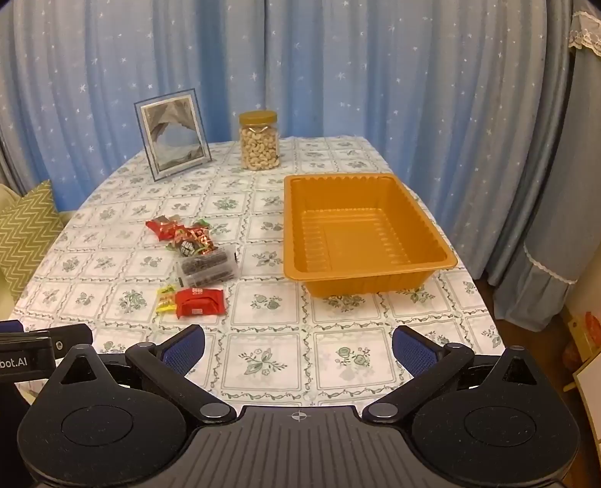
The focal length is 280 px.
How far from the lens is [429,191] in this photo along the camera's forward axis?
3.493 feet

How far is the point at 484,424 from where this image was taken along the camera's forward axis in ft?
0.14

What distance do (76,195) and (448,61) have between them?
5.359ft

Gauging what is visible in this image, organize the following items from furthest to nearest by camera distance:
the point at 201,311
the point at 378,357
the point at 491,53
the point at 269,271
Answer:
the point at 491,53 > the point at 269,271 > the point at 201,311 > the point at 378,357

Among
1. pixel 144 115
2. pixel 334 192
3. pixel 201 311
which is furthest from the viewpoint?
pixel 144 115

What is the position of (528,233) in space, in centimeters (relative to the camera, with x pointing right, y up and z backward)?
(107.0, 6.4, -103.5)

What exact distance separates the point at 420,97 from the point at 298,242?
0.86 m

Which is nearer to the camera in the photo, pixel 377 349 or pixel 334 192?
pixel 377 349

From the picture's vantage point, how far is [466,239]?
1.31m

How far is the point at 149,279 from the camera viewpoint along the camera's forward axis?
399mm

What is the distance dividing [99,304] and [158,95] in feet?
2.61

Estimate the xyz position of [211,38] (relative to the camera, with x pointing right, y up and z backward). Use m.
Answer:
(-0.299, 0.708, -0.761)

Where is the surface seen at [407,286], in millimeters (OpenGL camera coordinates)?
(143, -56, -364)

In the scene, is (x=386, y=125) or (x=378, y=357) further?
(x=386, y=125)

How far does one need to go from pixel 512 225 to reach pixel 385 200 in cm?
107.7

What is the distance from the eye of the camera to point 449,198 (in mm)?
1189

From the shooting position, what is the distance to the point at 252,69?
780 millimetres

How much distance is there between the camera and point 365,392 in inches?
10.35

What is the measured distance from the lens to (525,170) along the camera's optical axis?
3.242ft

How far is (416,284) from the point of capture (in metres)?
0.36

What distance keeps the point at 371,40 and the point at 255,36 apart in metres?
0.37

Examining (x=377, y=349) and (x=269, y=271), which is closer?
(x=377, y=349)

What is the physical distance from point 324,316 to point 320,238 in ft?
0.52
